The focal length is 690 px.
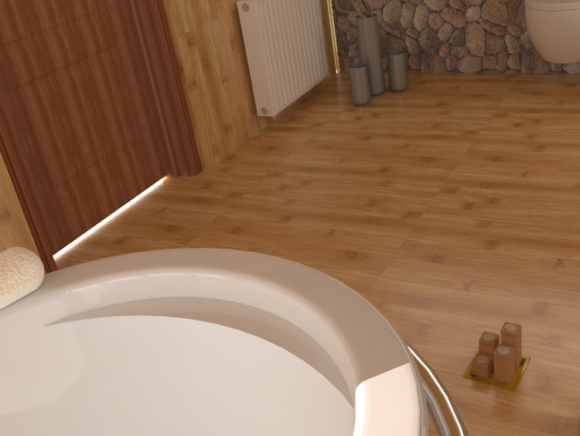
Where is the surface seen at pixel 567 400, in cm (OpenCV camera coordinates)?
(69, 46, 171)

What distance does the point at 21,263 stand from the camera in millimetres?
1179

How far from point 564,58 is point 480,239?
1.45 meters

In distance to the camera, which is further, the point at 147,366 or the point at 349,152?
the point at 349,152

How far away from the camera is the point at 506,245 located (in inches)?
93.2

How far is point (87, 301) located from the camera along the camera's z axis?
1.23 meters

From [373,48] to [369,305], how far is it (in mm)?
3000

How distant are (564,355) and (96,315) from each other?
1.27m

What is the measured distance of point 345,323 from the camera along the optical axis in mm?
998

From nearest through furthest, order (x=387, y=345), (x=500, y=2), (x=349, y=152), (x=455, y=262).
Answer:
(x=387, y=345), (x=455, y=262), (x=349, y=152), (x=500, y=2)

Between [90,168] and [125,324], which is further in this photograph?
[90,168]

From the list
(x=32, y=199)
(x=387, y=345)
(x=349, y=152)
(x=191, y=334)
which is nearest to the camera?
(x=387, y=345)

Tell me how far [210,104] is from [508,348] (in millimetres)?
2025

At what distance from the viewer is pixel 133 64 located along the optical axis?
3055mm

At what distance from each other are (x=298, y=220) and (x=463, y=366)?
1.07 meters

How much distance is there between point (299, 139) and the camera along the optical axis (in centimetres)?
354

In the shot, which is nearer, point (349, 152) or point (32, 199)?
point (32, 199)

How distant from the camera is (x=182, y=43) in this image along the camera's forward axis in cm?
310

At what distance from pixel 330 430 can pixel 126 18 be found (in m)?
2.38

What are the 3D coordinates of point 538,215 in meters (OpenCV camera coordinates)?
(0.92, -0.01, 2.51)

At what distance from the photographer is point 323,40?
398cm

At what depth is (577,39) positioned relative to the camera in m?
3.23

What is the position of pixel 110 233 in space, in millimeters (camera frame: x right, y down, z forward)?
(-759, 65, 2923)
